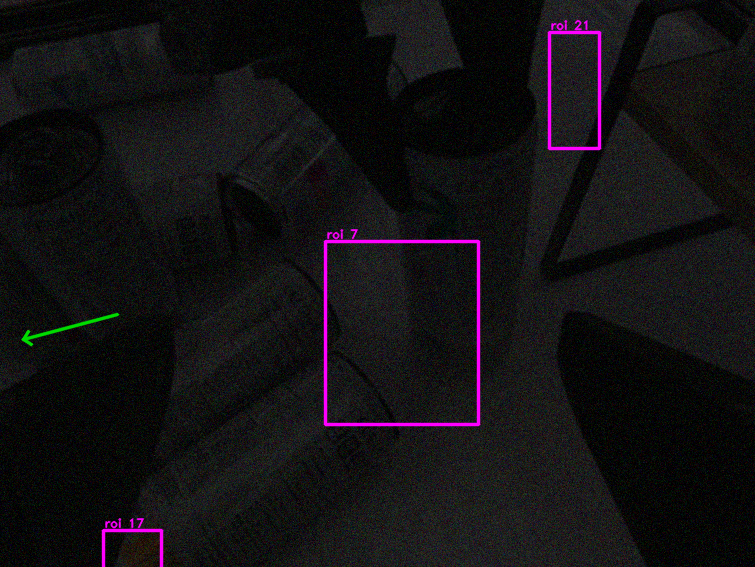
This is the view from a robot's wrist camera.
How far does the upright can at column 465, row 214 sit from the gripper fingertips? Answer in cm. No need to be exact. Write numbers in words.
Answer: Thirteen centimetres
